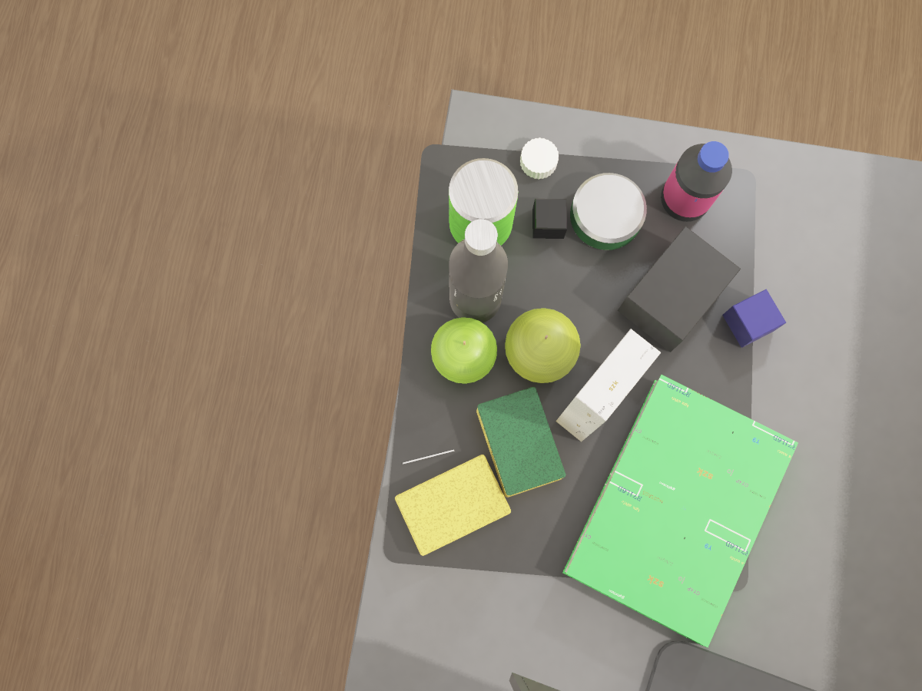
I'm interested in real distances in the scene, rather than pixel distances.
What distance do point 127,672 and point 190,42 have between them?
1333mm

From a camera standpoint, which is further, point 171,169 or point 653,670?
point 171,169

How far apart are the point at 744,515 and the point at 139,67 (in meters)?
1.686

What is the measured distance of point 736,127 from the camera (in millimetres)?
2104

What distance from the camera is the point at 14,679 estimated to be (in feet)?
6.087

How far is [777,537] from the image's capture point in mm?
1063

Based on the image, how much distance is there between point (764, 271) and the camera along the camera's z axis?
112.6 cm

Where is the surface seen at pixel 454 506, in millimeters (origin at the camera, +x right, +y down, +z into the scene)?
(-7, 173, 1038)

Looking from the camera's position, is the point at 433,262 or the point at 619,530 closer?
the point at 619,530

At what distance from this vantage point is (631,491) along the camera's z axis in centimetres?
103.7

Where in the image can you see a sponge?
[452,504]

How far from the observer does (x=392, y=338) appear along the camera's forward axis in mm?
2000

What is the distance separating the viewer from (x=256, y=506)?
6.322ft

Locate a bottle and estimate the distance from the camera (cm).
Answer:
(697, 181), 104.1 cm

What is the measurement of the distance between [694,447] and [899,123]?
1.408 metres

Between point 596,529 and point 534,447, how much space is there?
0.358 ft

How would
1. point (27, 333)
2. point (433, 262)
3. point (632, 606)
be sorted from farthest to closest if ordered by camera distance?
point (27, 333) > point (433, 262) > point (632, 606)

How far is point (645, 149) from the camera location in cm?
115.7

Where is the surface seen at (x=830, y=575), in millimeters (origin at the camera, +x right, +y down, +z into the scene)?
(405, 252, 1055)
